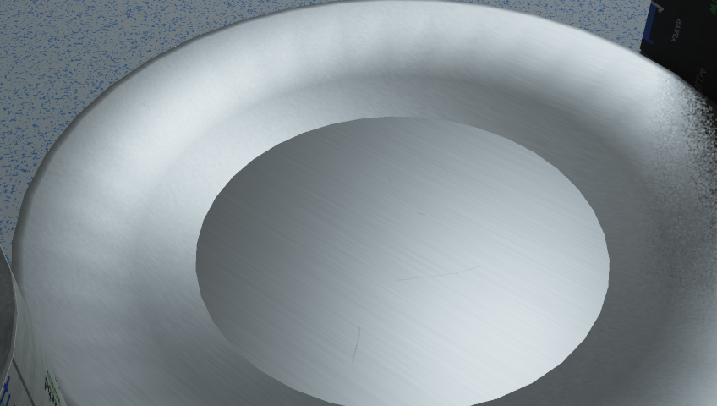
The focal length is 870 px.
How much more distant from the viewpoint is point (443, 29) than the plate located at (380, 219), in cm? Number only. 5.0
Estimate the distance that separates point (550, 270) and the plate located at (380, 219). Report lengths in cm. Number only. 5.2
Is it point (236, 128) or point (708, 252) that's closer to the camera? point (708, 252)
How far is point (371, 35) located from point (236, 128), in cm? Number only. 6.2
I'd like the distance from the camera to point (655, 54). Report lengths in cm. Number only. 32.7
Depth ordering question: point (550, 270) in front of point (206, 26) relative to the camera? yes
If I'm looking through this camera, how far away is point (371, 35), in cm? Number only. 31.2
